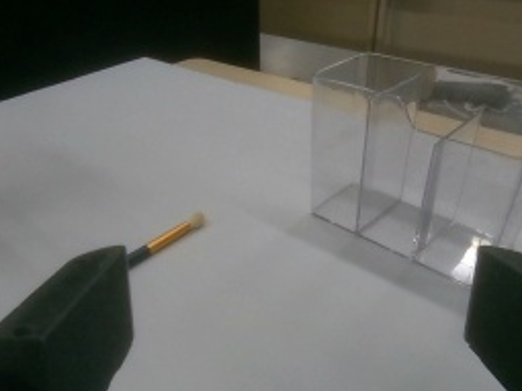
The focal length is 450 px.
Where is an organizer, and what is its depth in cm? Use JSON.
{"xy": [398, 193], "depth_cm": 26.2}
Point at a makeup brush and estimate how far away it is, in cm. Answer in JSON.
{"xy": [183, 228], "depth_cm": 31.5}
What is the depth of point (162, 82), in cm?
57.8
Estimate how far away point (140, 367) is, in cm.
22.9
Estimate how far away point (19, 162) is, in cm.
41.8
